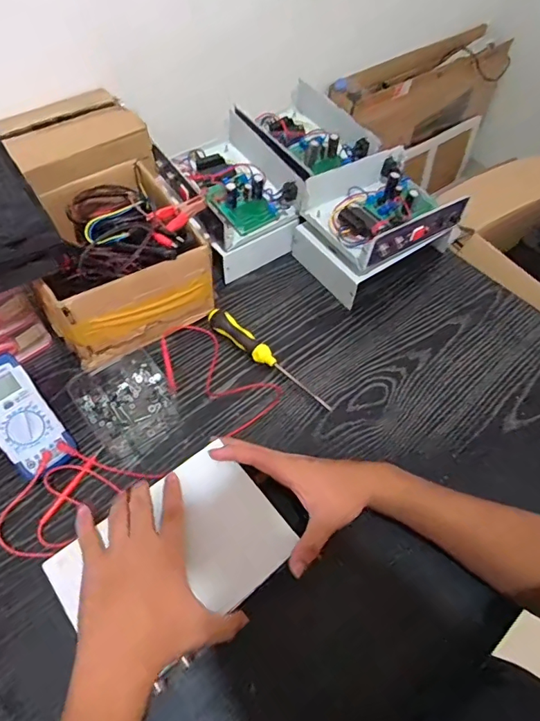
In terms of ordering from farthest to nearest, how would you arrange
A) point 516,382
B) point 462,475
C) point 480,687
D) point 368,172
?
point 368,172 → point 516,382 → point 462,475 → point 480,687

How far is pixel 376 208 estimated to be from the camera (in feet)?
2.337

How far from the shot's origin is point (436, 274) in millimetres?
755

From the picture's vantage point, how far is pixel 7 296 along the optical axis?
550 mm

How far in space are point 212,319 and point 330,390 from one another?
0.631 feet

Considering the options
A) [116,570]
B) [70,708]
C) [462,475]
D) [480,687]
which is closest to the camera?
[70,708]

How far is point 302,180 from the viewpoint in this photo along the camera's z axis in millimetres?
680

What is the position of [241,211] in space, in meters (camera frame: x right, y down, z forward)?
(-0.043, -0.223, 0.704)

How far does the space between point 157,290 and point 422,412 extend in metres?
0.384

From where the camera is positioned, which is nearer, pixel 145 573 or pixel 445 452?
pixel 145 573

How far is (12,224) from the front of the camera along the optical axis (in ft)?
1.564

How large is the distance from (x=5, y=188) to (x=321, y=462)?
1.456 ft

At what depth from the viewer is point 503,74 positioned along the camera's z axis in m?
1.777

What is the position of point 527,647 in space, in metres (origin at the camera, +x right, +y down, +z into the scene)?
(0.313, 0.349, 0.570)

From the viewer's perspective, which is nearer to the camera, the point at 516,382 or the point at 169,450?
the point at 169,450

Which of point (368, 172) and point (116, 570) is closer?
point (116, 570)

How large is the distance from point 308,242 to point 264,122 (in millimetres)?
268

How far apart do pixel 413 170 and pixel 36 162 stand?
53.27 inches

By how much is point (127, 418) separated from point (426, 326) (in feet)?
1.441

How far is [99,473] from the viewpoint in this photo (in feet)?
1.805

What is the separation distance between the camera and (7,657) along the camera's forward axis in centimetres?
45.3

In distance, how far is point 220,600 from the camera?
1.487 ft

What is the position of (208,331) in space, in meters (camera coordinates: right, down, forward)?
(-0.086, -0.040, 0.659)
